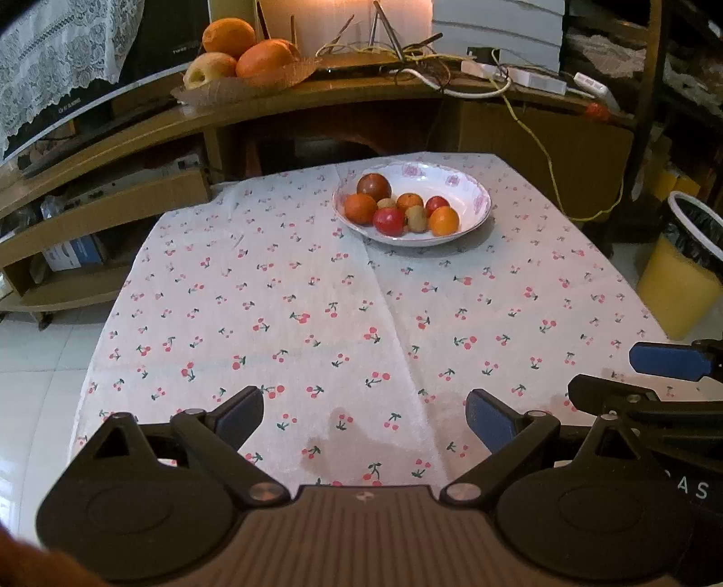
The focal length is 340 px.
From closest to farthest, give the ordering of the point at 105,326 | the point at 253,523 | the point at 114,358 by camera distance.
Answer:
the point at 253,523
the point at 114,358
the point at 105,326

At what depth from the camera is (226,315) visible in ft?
0.98

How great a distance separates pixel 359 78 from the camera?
1.530 ft

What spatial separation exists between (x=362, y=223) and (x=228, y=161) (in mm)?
292

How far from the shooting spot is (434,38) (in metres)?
0.56

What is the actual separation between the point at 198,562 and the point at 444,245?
35.1 centimetres

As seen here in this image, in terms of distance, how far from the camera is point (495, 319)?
0.28 m

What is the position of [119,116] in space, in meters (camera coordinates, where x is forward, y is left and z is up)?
(0.545, 0.588, 0.474)

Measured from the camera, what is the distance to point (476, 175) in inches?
18.03

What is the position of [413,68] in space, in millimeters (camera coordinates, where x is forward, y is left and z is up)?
(452, -84, 411)

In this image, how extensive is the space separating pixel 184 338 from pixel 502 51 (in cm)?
79.3

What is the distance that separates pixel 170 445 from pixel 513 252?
0.35m

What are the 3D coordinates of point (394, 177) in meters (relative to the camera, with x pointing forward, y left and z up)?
(0.424, -0.041, 0.181)

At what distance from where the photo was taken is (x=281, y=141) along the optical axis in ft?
1.74

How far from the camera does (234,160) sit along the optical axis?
49.7 centimetres

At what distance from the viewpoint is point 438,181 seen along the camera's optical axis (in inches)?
16.27

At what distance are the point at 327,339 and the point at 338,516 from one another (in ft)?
0.74

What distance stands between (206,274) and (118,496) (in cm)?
32.9

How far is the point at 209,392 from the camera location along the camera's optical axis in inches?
9.55

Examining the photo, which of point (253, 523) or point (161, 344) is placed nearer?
point (253, 523)

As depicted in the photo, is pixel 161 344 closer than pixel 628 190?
Yes

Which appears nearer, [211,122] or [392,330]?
[392,330]

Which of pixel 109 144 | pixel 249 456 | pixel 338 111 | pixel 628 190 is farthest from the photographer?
pixel 628 190
